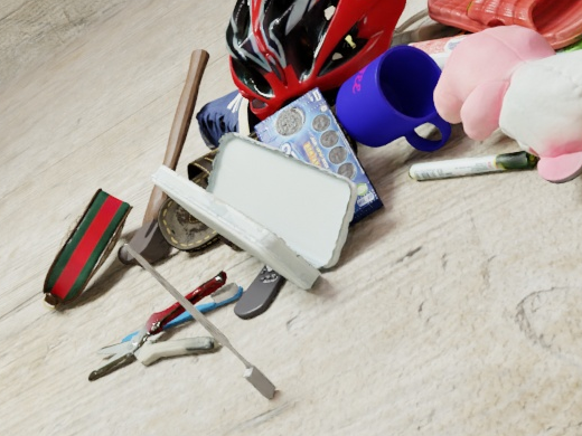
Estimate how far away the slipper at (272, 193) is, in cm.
113.0
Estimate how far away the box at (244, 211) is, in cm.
101.5
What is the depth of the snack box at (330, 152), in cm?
104.2
